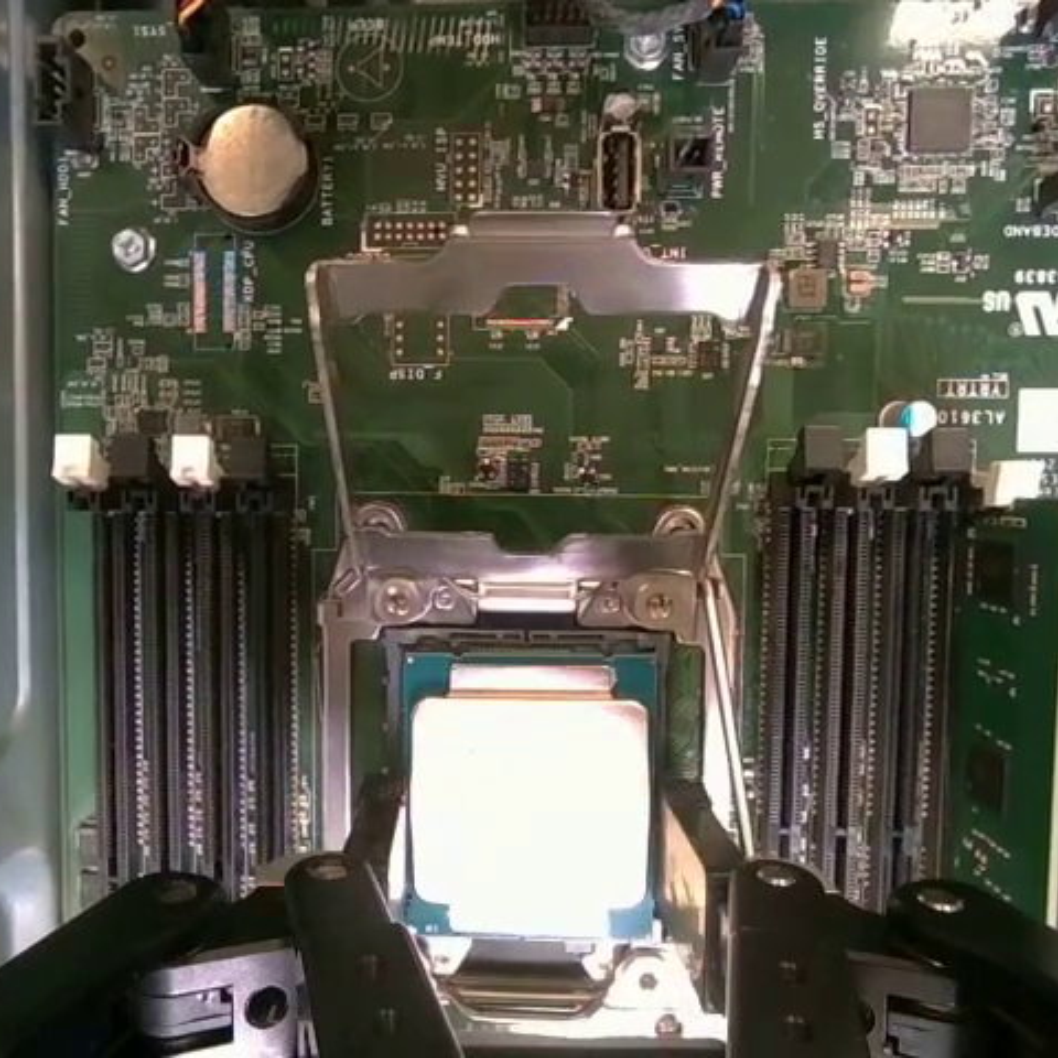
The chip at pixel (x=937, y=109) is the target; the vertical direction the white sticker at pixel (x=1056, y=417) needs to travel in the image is up.
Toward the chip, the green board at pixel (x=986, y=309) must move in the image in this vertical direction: up.
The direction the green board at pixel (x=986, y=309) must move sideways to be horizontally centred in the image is left.
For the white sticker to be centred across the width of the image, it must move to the left.
